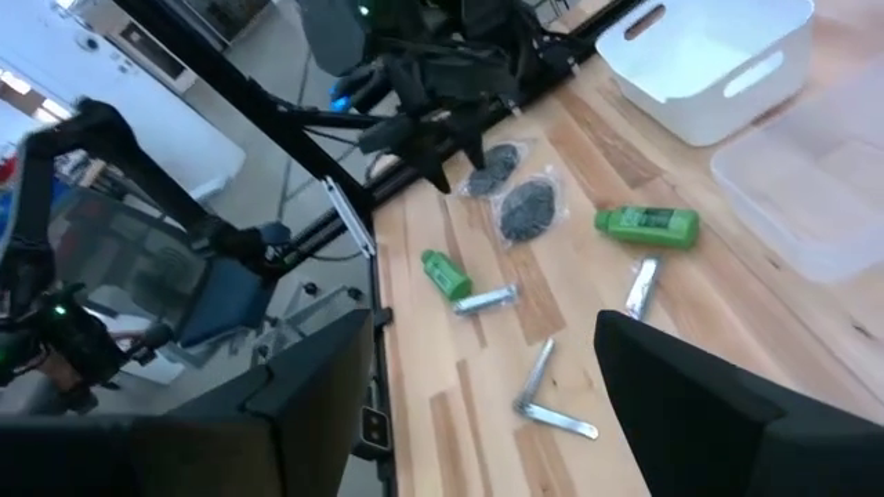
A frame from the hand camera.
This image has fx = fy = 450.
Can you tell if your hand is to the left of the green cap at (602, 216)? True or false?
true

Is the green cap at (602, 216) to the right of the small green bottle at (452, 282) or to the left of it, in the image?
right

